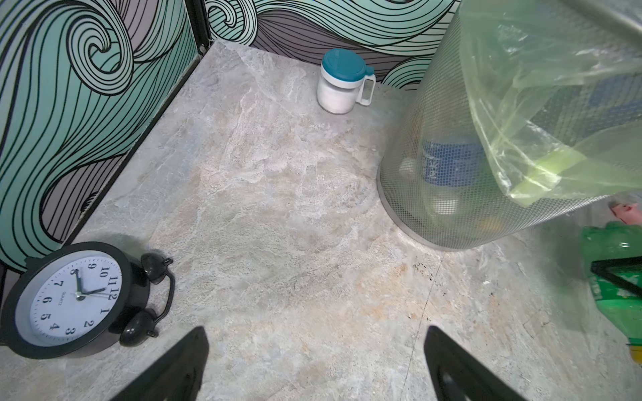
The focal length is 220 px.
Operator: In this picture, how far from the camera is pixel (345, 230)? Report lengths in centimeters.
Robot: 35.2cm
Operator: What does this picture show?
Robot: It shows a black alarm clock, a white container with a teal lid, a lined mesh bin and part of a green bottle on a stone-look surface, with swirl-patterned panels behind them.
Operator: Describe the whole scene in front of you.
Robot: I'm looking down at a mottled grey and beige surface with a black twin-bell alarm clock on the left and a small white container with a teal lid near the back. On the right is a mesh bin lined with a translucent greenish bag, with part of a green bottle beside it. Teal and grey panels with swirling black lines stand along the back and left.
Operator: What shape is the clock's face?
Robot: The clock's face is round.
Operator: Which is further off, pixel (288, 174) or the alarm clock @ (69, 301)?
Robot: Pixel (288, 174)
